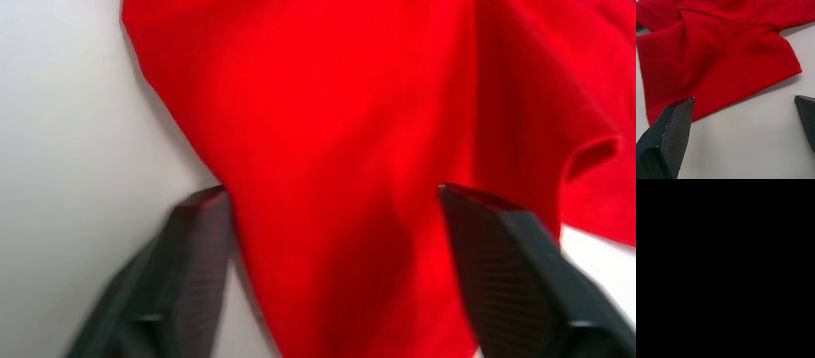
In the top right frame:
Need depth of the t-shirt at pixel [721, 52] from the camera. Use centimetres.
Around 12 cm.

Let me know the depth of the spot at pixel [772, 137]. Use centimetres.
Close to 9 cm.

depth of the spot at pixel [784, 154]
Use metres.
About 0.09 m.

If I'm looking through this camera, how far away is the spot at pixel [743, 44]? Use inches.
Approximately 5 in.

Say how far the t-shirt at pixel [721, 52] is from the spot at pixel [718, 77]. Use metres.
Looks like 0.02 m.

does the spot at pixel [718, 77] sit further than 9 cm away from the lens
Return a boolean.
True

